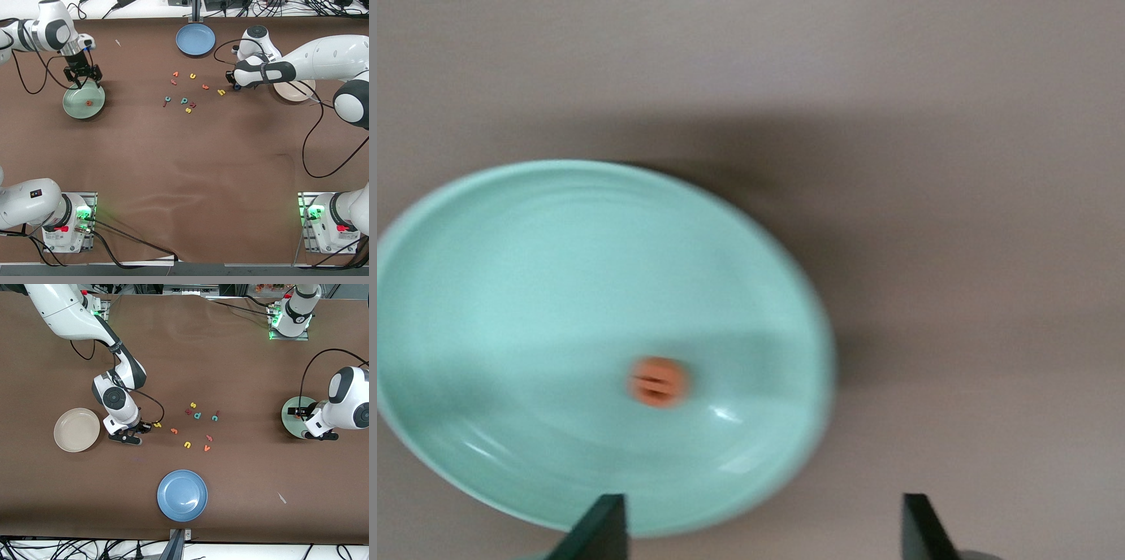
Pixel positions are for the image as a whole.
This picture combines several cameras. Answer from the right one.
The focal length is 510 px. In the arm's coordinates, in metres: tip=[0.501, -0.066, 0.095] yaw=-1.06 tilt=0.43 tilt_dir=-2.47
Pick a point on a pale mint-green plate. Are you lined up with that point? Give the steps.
Pale mint-green plate: pixel (534, 273)
Spot straight below the gripper: (760, 350)
Gap right in the image: about -0.097 m
Gap up in the image: about 0.046 m
Image right, in the arm's axes = (cos(yaw), sin(yaw)) = (cos(-1.06), sin(-1.06)) = (0.489, -0.872)
Image up, in the arm's axes = (-sin(yaw), cos(yaw)) = (0.872, 0.489)
Move = gap right * image right + gap up * image up = -0.097 * (0.489, -0.872) + 0.046 * (0.872, 0.489) = (-0.007, 0.107) m
New position = tip + move = (0.501, -0.066) + (-0.007, 0.107) = (0.494, 0.041) m
Distance to move = sqrt((-0.007)^2 + 0.107^2) = 0.107 m
Lined up (within 0.02 m)? 0.107 >= 0.02, so no
